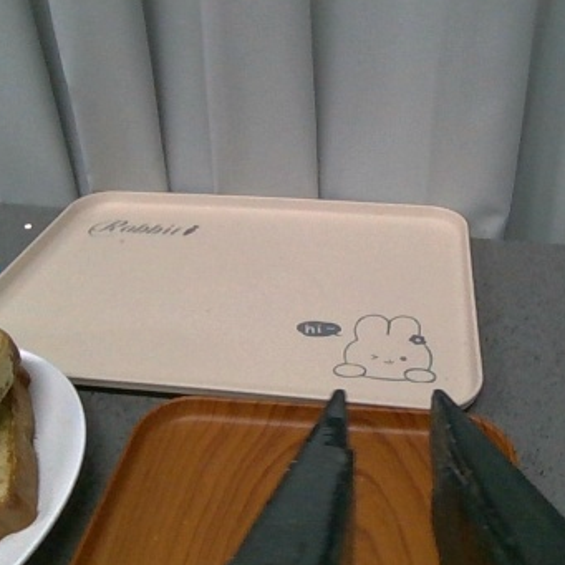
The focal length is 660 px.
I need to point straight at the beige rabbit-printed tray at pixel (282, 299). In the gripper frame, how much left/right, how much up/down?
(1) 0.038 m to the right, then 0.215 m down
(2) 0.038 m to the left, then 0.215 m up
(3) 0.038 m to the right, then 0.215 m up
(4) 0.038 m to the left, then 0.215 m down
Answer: (4)
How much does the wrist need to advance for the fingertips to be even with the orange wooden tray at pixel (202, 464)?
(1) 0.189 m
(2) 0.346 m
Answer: (1)
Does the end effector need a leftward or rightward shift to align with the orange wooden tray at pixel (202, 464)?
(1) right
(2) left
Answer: (2)
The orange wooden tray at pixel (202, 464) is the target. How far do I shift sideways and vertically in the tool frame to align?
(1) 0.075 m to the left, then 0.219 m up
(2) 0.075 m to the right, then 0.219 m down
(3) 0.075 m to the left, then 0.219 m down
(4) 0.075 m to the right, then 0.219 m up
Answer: (3)
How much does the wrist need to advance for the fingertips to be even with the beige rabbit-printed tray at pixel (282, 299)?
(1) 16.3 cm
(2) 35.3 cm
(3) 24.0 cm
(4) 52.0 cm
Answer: (2)
